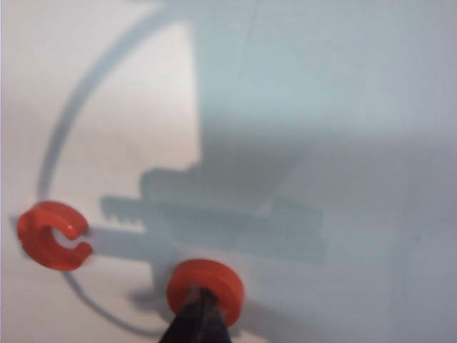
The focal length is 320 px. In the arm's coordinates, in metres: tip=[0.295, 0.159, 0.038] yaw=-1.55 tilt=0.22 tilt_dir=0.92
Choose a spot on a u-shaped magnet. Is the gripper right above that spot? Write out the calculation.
U-shaped magnet: at (48, 214)
Where the gripper would land: (208, 280)
Offset right in the picture ≈ -0.048 m
Offset up in the picture ≈ 0.021 m
Picture right, in the arm's axes = (cos(yaw), sin(yaw)) = (cos(-1.55), sin(-1.55)) = (0.021, -1.000)
Picture up, in the arm's axes = (-sin(yaw), cos(yaw)) = (1.000, 0.021)
Move = offset right * picture right + offset up * picture up = -0.048 * (0.021, -1.000) + 0.021 * (1.000, 0.021) = (0.020, 0.048) m
Goal = tip + move = (0.295, 0.159) + (0.020, 0.048) = (0.315, 0.207) m
Distance to move = sqrt(0.020^2 + 0.048^2) = 0.052 m
Lined up (within 0.02 m)? 0.052 >= 0.02, so no
